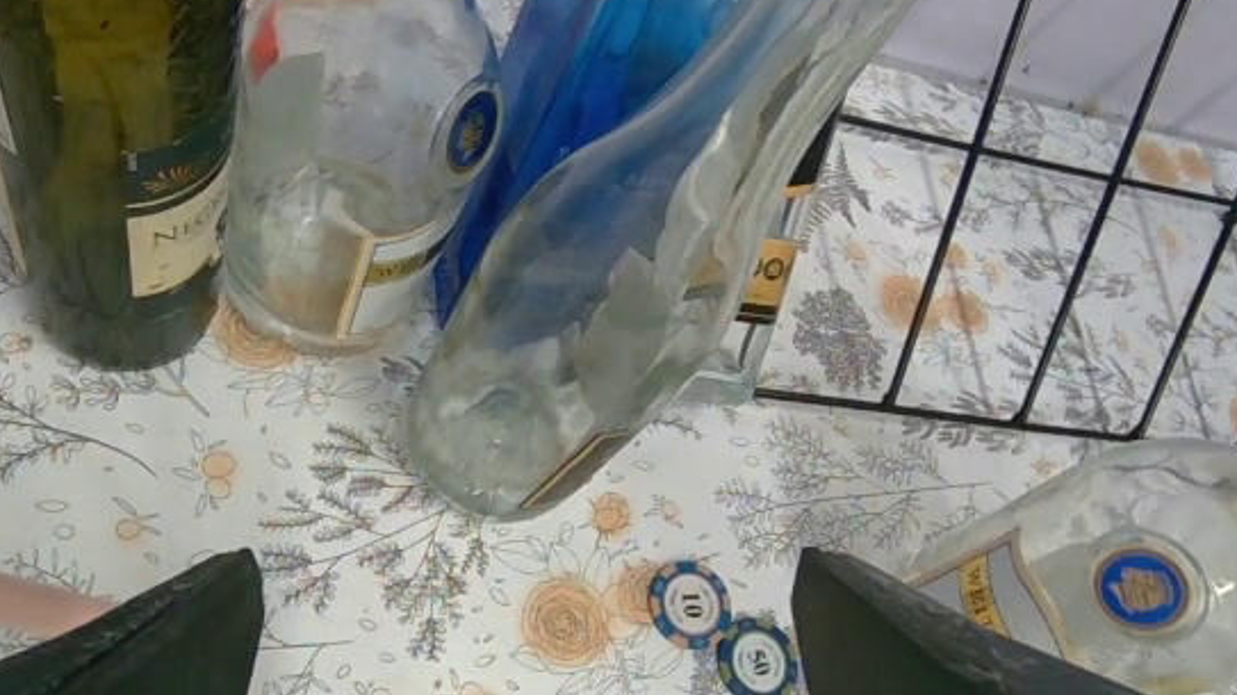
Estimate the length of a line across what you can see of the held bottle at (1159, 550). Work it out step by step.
Physical size ≈ 8.4 cm
Opposite edges: (1109, 449), (1227, 685)
Apparent size = √((1227 − 1109)² + (685 − 449)²) = 264 px
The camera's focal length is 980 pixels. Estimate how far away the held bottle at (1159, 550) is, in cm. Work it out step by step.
Depth = focal length × physical size ÷ apparent size = 980 × 8.4 ÷ 264 = 31.2 cm
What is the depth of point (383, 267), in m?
0.360
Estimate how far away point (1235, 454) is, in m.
0.315
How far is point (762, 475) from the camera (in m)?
0.480
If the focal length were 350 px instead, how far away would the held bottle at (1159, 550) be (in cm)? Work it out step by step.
Depth = focal length × physical size ÷ apparent size = 350 × 8.4 ÷ 264 = 11.1 cm
